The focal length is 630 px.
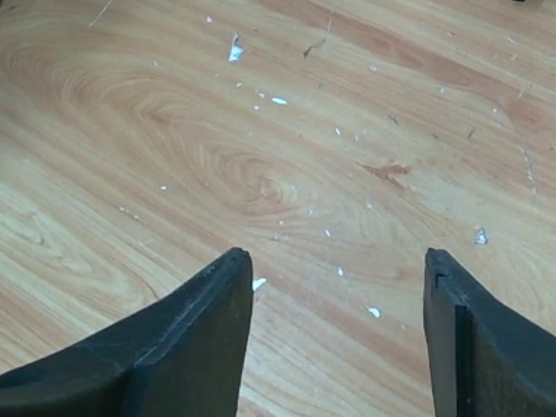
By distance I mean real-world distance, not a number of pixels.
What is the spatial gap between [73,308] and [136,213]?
0.193 feet

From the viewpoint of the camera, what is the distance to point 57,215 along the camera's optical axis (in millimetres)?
367

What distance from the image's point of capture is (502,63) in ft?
1.029

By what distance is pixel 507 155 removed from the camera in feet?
0.992

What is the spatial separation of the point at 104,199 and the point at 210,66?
0.310 feet

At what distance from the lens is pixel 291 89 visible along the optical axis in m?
0.344

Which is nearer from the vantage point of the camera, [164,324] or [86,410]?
[86,410]

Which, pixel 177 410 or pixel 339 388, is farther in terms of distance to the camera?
pixel 339 388

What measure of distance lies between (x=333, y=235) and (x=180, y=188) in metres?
0.089

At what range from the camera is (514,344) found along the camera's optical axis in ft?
0.282

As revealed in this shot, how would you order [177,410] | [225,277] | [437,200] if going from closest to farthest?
[177,410], [225,277], [437,200]

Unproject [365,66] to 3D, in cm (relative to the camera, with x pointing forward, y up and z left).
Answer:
(33.5, 7.7, -4.8)

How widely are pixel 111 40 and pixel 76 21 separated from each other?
2.9 cm

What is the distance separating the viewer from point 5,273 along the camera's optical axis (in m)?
0.367

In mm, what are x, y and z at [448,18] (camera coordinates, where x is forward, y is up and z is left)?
(328, 104, -93)

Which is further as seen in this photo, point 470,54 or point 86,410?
point 470,54

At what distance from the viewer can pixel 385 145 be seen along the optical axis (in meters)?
0.321

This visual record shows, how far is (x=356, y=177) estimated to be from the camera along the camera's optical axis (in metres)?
0.322

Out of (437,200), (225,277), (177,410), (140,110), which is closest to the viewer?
(177,410)

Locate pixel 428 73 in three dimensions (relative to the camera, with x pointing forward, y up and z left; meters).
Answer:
(0.324, 0.072, -0.080)

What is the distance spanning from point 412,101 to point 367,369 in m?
0.138

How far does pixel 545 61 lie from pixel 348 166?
0.116m

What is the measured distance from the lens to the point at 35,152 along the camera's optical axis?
1.249 ft
